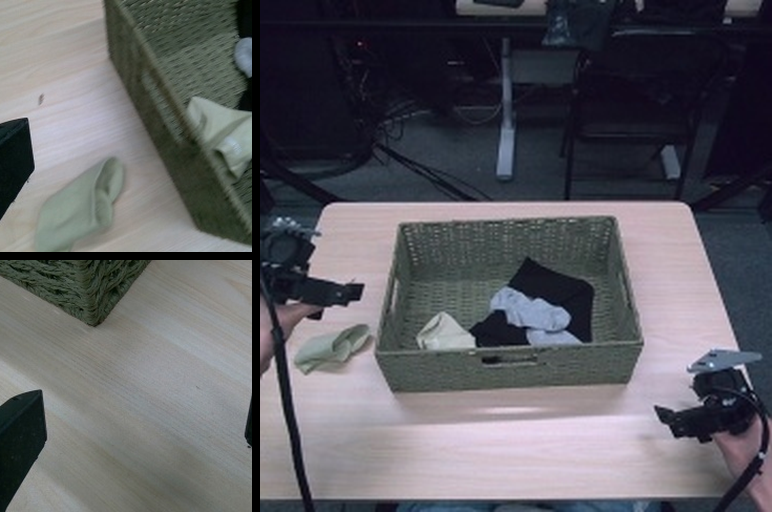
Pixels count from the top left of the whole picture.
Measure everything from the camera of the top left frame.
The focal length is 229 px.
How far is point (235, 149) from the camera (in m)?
0.25
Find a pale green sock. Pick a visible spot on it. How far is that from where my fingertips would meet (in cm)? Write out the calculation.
Where the fingertips would meet: pixel (148, 129), depth ≈ 11.2 cm
Pale green sock: pixel (81, 207), depth ≈ 24.5 cm
Ahead = object depth - fingertip depth = 24.5 - 11.2 = 13.3 cm
Right of the fingertips ≈ -6.0 cm
Down from the fingertips ≈ 8.5 cm
Total distance = √(ahead² + right² + down²) = √(13.3² + (-6.0)² + 8.5²) = 16.9 cm
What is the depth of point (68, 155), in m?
0.28
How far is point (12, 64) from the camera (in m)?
0.32
